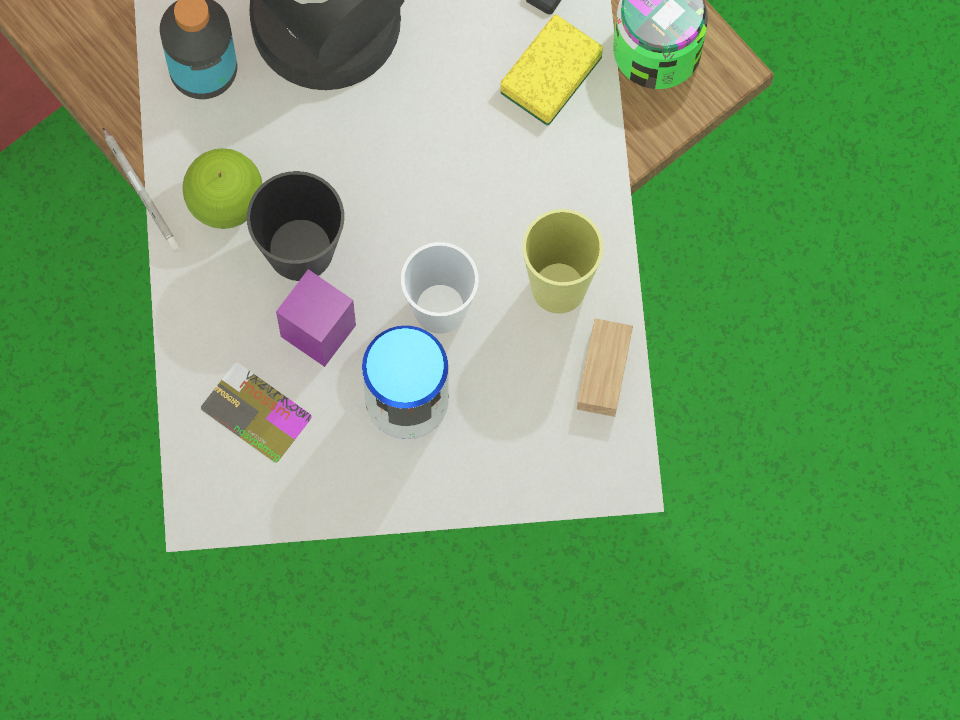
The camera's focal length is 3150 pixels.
Q: The can located at (406, 381) is how far from the spot at pixel (330, 597)? No need to be exact. Answer in a sentence.
A: The distance of the spot at pixel (330, 597) from the can located at (406, 381) is about 3 feet.
Q: I'd like to know the distance between the spot at pixel (790, 120) and the sponge located at (551, 69). No need to be exact. Answer in a sentence.
A: The real-world distance between the spot at pixel (790, 120) and the sponge located at (551, 69) is approximately 4 feet.
Q: Kindly provide the distance between the spot at pixel (33, 716) and the spot at pixel (178, 113). No need to be exact. Answer in a sentence.
A: In the real scene, the spot at pixel (33, 716) and the spot at pixel (178, 113) are separated by 3 feet, point to point.
Q: Check whether the distance from the camera to the can located at (406, 381) is below 5 feet.
A: No.
Q: Range to the cup located at (561, 258)? No need to be exact. Answer in a sentence.
A: The cup located at (561, 258) lies at roughly 9 feet from the camera.
Q: Depth estimate for the bottle located at (198, 48), please. No need to be exact. Answer in a sentence.
A: The z-distance from the camera to the bottle located at (198, 48) is 9 feet.
Q: Tell me the distance between the camera and the sponge located at (551, 69). No need to be exact. Answer in a sentence.
A: Measured from the camera, the sponge located at (551, 69) is 9 feet away.
Q: What depth does the camera see the spot at pixel (178, 113) at? No need to be exact. Answer in a sentence.
A: The estimated depth of the spot at pixel (178, 113) from the camera is 9 feet.
